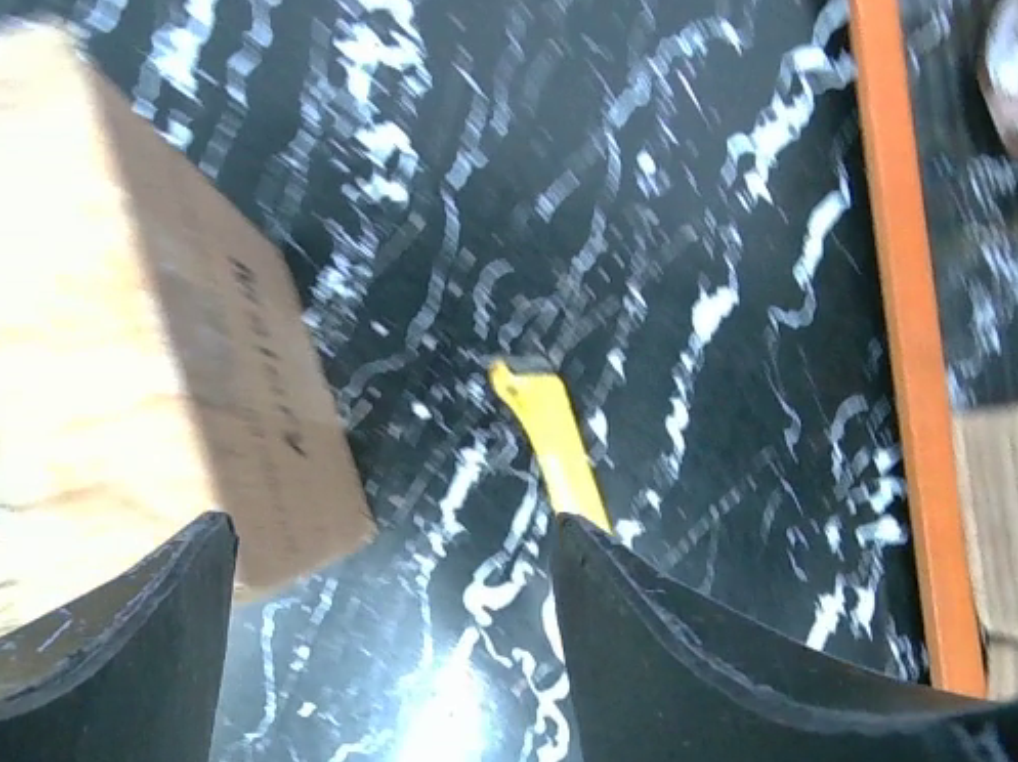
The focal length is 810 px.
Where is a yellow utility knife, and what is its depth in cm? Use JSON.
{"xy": [547, 433], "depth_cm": 40.1}
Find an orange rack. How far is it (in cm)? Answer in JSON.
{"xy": [902, 300], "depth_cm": 37.4}
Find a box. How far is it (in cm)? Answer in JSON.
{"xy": [33, 322], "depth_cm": 20.7}
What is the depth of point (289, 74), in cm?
43.8
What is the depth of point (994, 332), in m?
0.389
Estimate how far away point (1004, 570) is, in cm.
33.9
